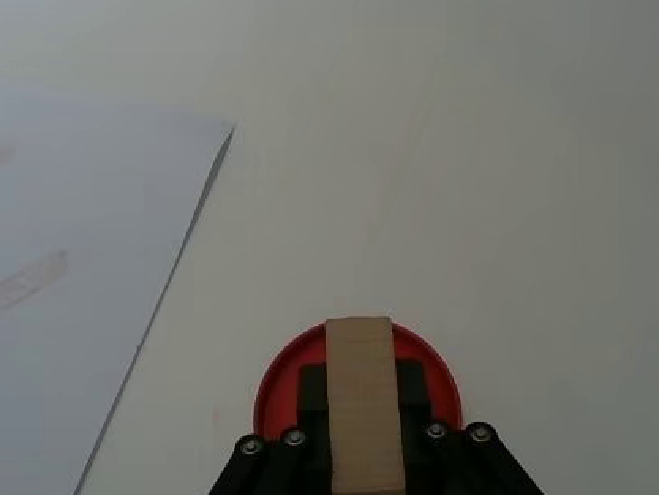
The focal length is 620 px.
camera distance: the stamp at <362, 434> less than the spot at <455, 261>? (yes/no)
Yes
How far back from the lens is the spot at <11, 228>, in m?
Approx. 0.260 m
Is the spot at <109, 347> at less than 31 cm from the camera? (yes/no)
Yes
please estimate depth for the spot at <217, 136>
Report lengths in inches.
Approx. 10.8 in
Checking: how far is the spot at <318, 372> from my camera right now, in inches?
Approx. 6.3 in
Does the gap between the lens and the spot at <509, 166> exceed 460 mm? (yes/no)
No
